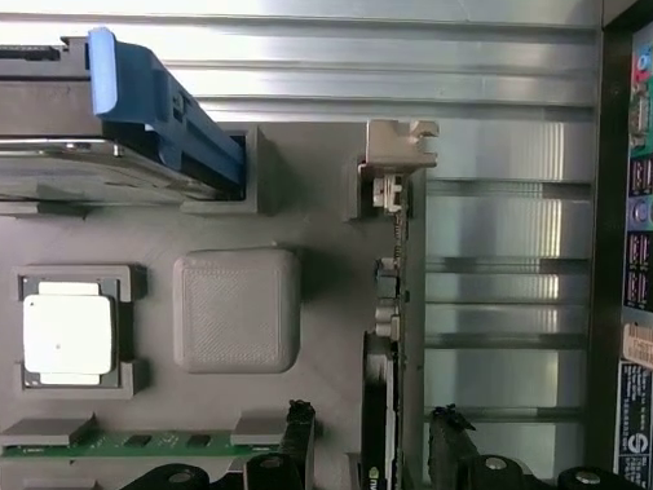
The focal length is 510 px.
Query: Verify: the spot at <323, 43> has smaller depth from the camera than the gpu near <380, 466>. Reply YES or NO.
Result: NO
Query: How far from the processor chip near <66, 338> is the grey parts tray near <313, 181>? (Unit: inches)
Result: 5.5
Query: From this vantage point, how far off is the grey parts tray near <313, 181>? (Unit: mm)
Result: 256
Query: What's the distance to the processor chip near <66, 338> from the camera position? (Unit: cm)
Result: 24.3
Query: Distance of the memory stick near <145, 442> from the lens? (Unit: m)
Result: 0.245
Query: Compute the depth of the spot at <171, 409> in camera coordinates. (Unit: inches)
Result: 10.2
